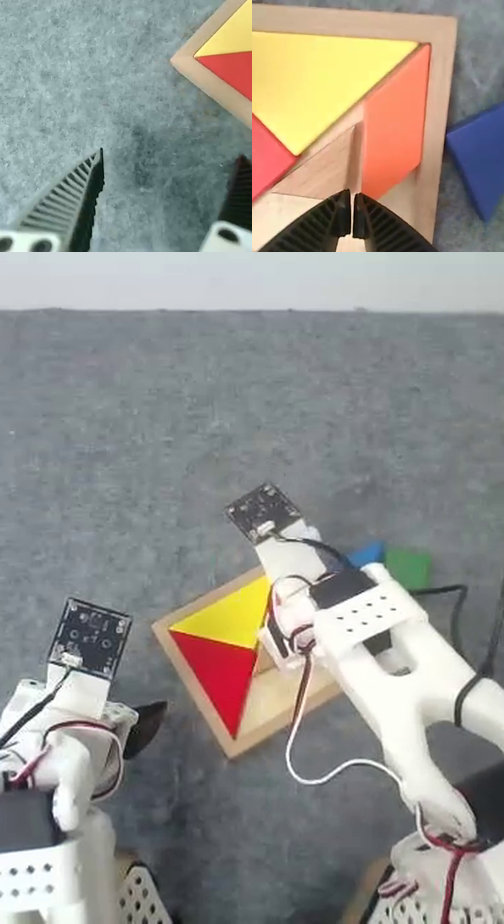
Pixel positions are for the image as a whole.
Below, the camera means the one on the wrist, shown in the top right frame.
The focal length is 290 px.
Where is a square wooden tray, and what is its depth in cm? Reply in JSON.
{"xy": [442, 115], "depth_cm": 12.4}
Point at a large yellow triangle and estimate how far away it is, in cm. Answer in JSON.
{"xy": [300, 80], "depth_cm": 12.1}
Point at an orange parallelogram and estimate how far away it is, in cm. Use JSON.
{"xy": [394, 124], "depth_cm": 12.5}
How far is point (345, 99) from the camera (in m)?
0.122
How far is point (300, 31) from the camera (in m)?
0.116
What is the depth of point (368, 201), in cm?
11.6
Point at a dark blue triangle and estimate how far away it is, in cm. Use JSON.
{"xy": [489, 153], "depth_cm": 12.7}
